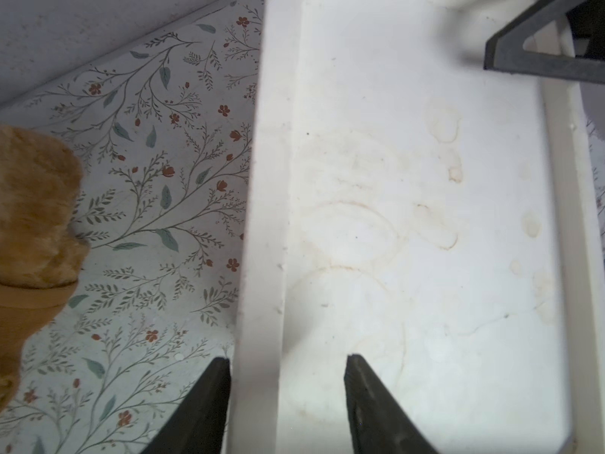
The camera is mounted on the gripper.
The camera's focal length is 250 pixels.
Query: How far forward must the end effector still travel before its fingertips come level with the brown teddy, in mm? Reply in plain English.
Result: The gripper's remaining advance to be level with the brown teddy is 129 millimeters.
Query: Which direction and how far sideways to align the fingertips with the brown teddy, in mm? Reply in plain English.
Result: For the fingers to line up with the brown teddy, the hand should shift 251 millimeters to the left.
